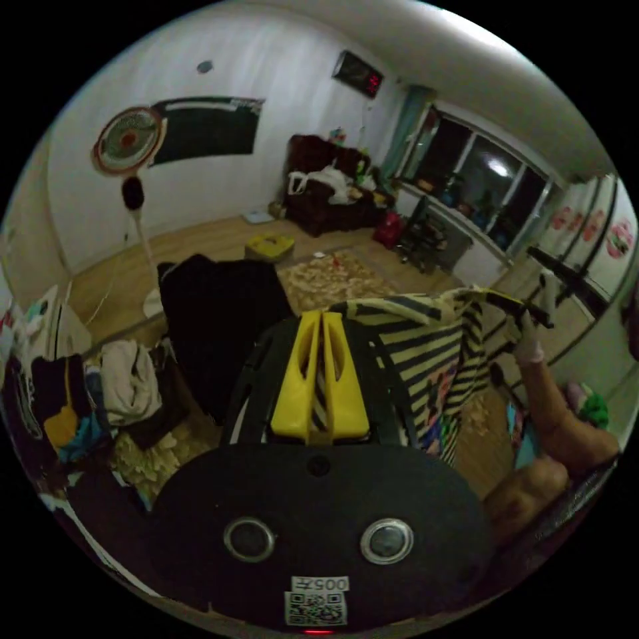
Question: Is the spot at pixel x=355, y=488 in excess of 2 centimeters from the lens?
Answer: yes

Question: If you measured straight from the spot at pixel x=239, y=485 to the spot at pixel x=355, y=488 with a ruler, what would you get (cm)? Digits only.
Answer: 3.3

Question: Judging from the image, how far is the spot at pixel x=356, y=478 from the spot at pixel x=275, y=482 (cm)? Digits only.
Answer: 2.3

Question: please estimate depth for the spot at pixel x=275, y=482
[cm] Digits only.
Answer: 4.2

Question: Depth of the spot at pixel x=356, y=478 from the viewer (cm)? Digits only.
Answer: 4.4

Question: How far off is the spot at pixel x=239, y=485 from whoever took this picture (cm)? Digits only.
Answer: 4.0

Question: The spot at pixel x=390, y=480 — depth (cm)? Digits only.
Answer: 4.2

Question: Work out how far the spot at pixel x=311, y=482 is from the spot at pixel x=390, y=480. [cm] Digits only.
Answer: 2.3

